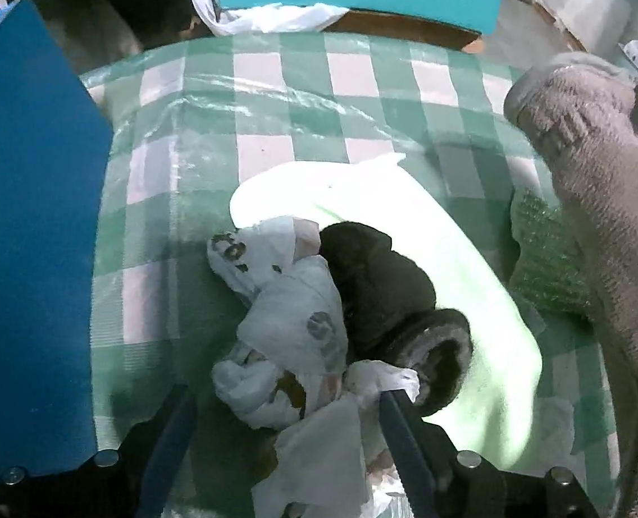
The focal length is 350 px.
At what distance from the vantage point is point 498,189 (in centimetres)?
20.3

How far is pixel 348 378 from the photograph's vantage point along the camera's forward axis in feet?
0.367

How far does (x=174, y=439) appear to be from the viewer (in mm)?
82

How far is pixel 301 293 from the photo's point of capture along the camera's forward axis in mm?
114

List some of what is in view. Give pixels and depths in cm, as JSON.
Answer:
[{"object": "white patterned cloth", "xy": [289, 330], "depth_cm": 10.6}, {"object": "open blue cardboard box", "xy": [0, 269], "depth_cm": 7.5}, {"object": "counter", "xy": [289, 90], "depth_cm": 18.8}, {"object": "dark rolled sock", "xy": [393, 297], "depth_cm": 12.7}, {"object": "pale green cloth", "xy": [473, 281], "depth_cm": 14.9}]

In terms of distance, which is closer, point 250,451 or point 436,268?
point 250,451

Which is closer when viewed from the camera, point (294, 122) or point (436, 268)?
point (436, 268)

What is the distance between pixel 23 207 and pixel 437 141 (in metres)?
0.219

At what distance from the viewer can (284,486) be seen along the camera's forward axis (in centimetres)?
9.0

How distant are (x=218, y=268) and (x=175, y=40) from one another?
65.0 cm

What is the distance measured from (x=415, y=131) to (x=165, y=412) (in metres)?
0.199

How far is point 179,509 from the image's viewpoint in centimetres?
11.0

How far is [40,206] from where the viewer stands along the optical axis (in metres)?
0.101

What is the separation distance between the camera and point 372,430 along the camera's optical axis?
10.5cm

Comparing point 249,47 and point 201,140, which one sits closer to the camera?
point 201,140

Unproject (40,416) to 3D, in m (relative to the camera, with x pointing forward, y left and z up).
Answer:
(0.083, 0.099, -0.054)

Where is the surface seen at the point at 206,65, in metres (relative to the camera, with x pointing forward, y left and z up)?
(0.181, 0.065, 0.121)

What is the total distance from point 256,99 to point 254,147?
0.035 m
